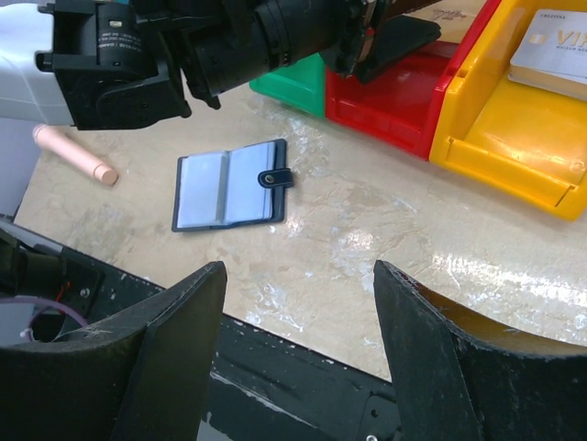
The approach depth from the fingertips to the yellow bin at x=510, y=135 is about 184 millimeters.
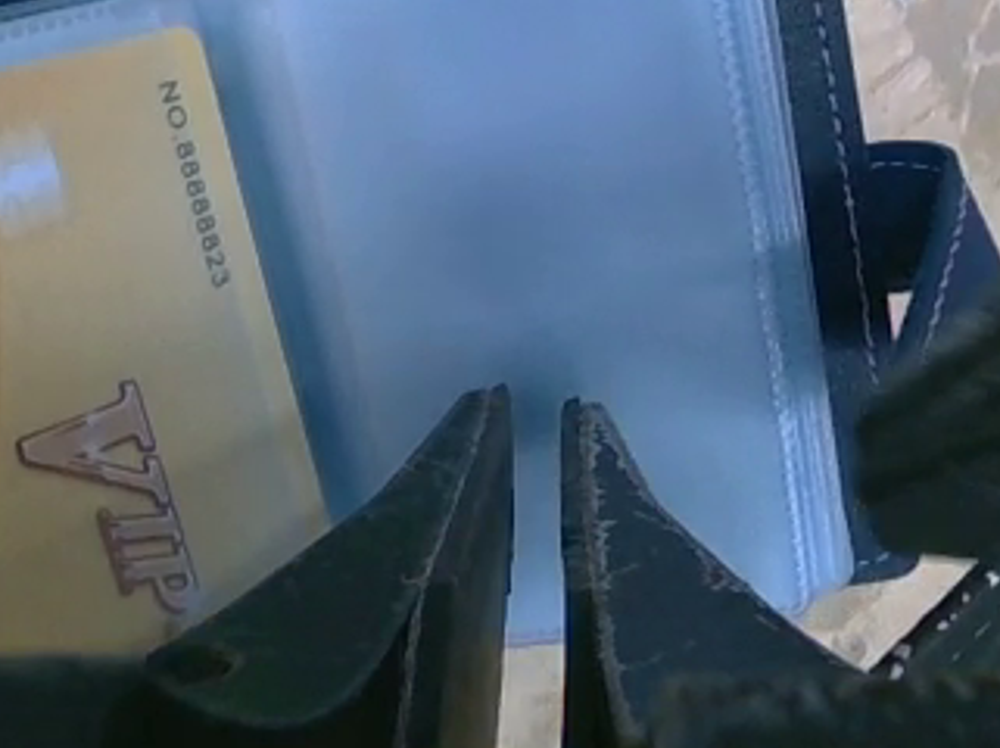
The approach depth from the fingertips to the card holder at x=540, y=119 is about 26 millimeters.
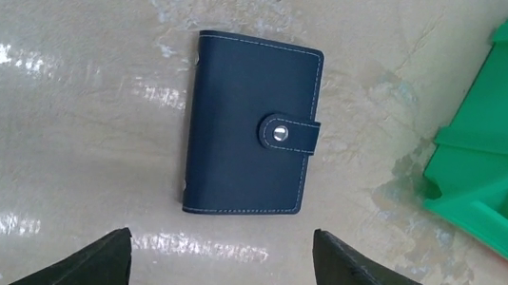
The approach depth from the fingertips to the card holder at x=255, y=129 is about 84 millimeters.
